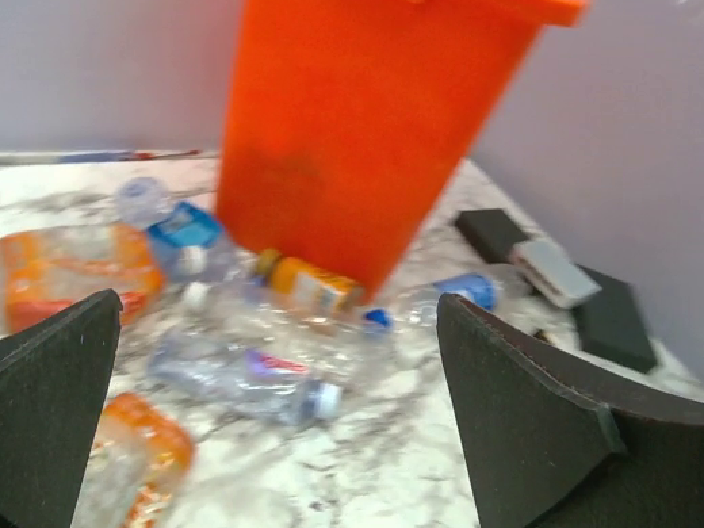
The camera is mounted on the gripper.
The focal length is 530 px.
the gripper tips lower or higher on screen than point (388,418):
higher
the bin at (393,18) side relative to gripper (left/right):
right
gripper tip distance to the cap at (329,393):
14.0 inches
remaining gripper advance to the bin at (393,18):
13.0 inches
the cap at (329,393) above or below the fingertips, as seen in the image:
below
